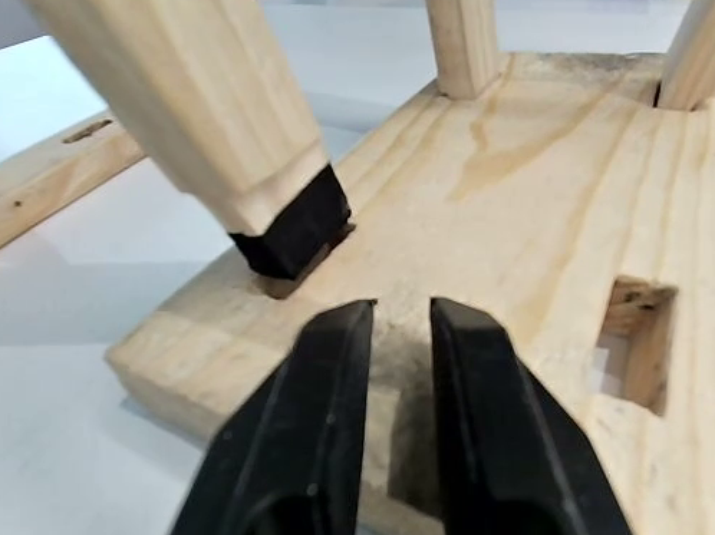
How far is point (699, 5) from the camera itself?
153 millimetres

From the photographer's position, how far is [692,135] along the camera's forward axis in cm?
15.4

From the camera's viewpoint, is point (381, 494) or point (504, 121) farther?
point (504, 121)

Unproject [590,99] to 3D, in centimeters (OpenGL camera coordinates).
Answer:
(10.1, 7.3, -18.9)

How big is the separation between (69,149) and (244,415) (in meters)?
0.24

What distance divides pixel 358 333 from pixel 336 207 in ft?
0.20

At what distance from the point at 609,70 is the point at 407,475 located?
0.22 meters

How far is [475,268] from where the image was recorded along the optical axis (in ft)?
0.40

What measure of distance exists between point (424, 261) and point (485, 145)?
75 millimetres

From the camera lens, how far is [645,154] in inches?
5.91

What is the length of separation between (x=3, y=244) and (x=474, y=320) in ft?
0.76

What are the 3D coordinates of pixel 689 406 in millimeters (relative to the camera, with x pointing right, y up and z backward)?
(67, -28, -82)

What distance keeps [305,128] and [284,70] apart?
0.01m

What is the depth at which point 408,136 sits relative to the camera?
0.626 feet

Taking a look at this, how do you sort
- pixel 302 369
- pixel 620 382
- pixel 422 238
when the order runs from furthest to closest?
1. pixel 422 238
2. pixel 620 382
3. pixel 302 369

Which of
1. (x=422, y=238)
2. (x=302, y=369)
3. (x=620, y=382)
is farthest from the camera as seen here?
(x=422, y=238)

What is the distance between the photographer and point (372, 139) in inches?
7.71

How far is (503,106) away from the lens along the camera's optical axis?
0.647 ft

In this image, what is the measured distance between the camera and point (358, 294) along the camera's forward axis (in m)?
0.12

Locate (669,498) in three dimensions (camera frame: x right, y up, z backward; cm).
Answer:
(5.6, -4.1, -7.1)

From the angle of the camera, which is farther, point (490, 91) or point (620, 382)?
point (490, 91)

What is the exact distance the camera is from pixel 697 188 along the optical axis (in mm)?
131

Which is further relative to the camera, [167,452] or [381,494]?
[167,452]
